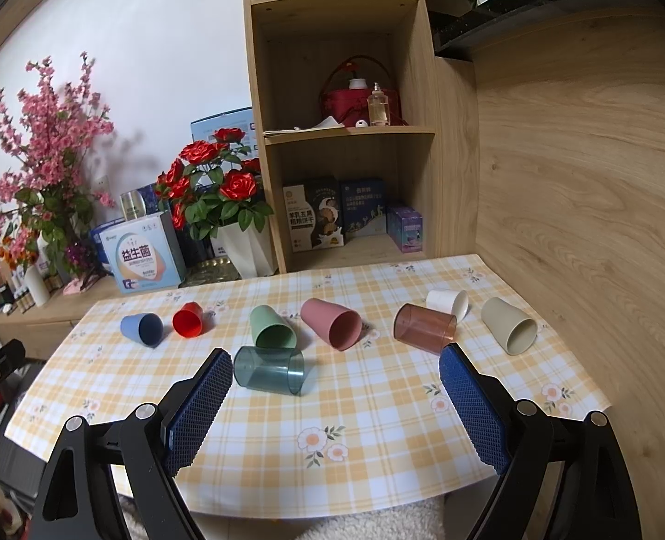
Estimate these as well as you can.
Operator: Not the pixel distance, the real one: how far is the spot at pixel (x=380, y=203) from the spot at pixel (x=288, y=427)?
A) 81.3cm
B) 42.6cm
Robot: A
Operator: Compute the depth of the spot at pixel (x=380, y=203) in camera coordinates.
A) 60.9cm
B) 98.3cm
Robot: B
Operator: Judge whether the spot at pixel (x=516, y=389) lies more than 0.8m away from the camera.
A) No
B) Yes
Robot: A
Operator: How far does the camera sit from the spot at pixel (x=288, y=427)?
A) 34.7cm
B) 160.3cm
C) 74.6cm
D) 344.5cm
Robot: A
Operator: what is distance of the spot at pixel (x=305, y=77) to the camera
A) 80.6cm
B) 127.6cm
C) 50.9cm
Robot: A
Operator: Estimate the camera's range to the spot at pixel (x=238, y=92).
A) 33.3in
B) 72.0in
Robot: A
